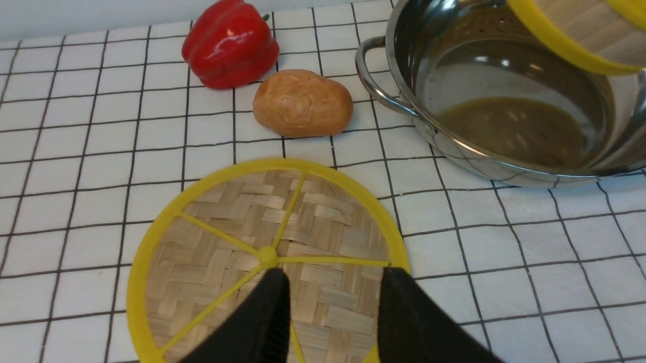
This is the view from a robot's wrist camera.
Question: Which is nearer in depth, the lid at (263,237) or point (377,127)? Return JSON.
Answer: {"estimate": "lid at (263,237)"}

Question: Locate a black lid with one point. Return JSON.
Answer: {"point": null}

